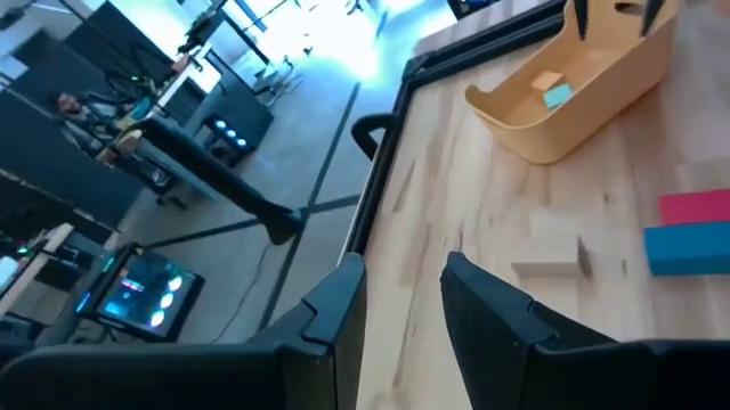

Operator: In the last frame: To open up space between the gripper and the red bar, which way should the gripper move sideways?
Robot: left
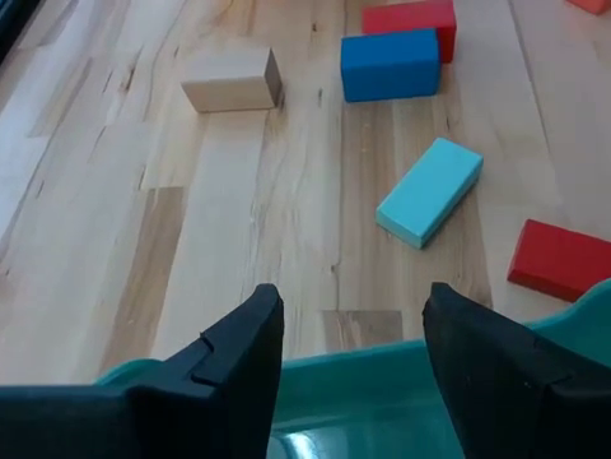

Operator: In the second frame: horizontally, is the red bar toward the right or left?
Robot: right
